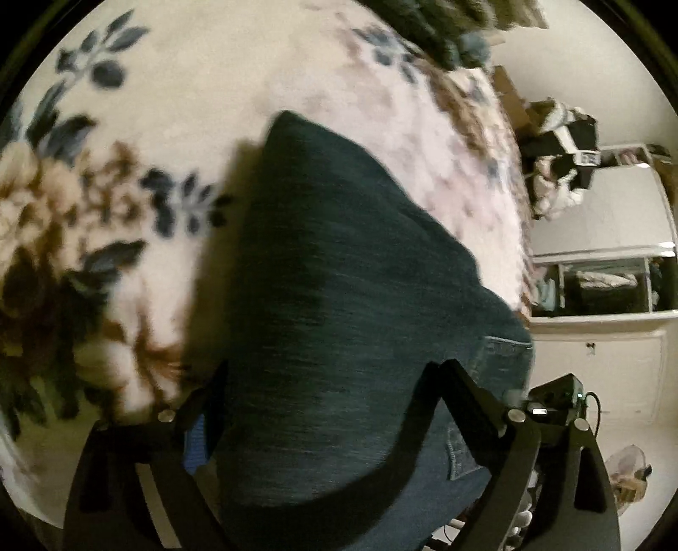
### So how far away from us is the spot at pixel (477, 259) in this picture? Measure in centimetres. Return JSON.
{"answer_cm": 20.3}

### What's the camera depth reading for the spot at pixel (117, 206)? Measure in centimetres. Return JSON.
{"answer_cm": 6.8}

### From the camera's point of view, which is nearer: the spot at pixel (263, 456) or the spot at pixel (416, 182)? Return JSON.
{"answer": "spot at pixel (263, 456)"}

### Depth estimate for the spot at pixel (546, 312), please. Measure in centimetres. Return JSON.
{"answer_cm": 175.8}

